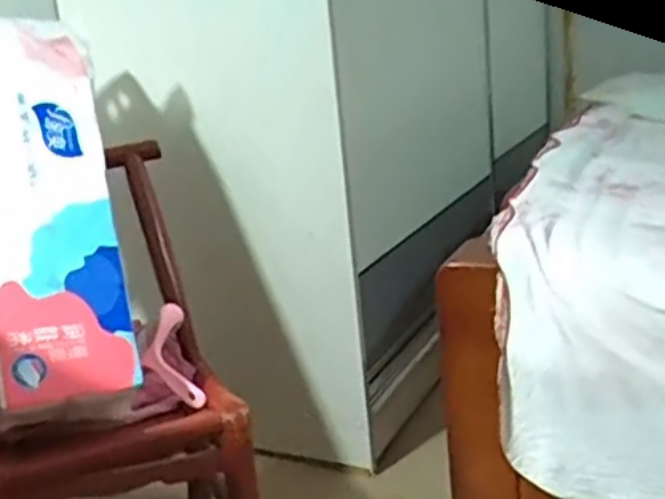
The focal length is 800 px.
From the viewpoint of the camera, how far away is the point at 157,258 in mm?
1239

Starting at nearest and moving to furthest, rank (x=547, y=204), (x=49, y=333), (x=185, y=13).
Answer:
1. (x=49, y=333)
2. (x=547, y=204)
3. (x=185, y=13)

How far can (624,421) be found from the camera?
1.001m

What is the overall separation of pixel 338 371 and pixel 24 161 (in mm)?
620

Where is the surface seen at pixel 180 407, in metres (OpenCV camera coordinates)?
(-0.216, 0.225, 1.132)

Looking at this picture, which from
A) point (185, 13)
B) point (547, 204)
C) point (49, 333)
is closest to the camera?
point (49, 333)

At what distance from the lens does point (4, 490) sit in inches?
38.38

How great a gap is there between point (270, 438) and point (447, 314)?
0.584 m

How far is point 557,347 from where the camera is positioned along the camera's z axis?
1013 mm

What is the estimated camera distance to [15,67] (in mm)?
1094

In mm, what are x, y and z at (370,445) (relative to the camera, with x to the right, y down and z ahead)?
(67, 345, 1414)

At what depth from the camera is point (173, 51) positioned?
1.369m

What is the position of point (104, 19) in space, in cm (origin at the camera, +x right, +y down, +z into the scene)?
(-40.2, -40.5, 141.0)

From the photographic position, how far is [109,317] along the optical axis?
41.01 inches

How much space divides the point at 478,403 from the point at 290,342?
42.0cm

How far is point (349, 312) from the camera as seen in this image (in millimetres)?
1329

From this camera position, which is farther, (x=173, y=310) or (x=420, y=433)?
(x=420, y=433)

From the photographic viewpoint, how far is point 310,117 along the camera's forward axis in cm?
124.4

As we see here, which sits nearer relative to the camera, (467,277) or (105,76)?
(467,277)

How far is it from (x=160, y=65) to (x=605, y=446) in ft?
3.079

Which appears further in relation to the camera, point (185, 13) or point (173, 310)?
point (185, 13)

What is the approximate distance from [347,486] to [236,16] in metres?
0.799

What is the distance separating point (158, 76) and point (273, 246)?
1.200 ft
